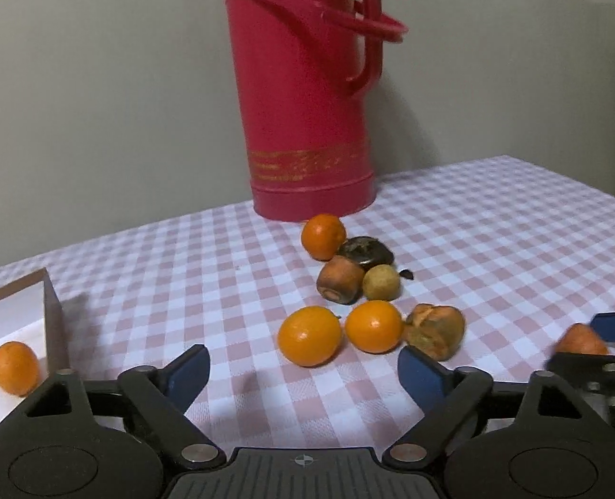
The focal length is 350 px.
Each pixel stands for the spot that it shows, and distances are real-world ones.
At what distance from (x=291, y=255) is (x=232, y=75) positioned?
28.5cm

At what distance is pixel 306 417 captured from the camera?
165mm

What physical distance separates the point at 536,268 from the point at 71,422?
315 millimetres

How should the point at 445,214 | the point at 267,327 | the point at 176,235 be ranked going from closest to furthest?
the point at 267,327 → the point at 445,214 → the point at 176,235

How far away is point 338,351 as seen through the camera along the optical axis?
20.5 cm

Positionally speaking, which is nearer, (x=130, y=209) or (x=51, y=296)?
(x=51, y=296)

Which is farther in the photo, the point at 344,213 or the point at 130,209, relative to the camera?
the point at 130,209

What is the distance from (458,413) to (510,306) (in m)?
0.180

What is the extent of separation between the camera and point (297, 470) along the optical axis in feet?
0.182

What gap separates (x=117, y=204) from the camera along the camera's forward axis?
1.529ft

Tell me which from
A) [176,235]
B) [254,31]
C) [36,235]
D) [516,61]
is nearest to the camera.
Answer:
[254,31]

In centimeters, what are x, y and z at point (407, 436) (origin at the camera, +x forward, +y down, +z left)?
(6.6, 4.0, -2.1)

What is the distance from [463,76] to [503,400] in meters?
0.594

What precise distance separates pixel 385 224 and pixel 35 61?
532 millimetres

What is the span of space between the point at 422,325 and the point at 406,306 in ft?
0.194

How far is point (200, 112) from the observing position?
449mm

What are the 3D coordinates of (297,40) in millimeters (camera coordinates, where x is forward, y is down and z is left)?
(304, -204, 10)

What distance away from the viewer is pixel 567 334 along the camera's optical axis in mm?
156

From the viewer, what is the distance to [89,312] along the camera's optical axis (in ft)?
0.886

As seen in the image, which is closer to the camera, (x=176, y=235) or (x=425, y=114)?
(x=176, y=235)

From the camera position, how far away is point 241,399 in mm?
179

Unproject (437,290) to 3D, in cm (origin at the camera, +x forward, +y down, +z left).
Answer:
(24.9, 2.9, -9.6)

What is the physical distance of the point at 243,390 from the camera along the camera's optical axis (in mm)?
185
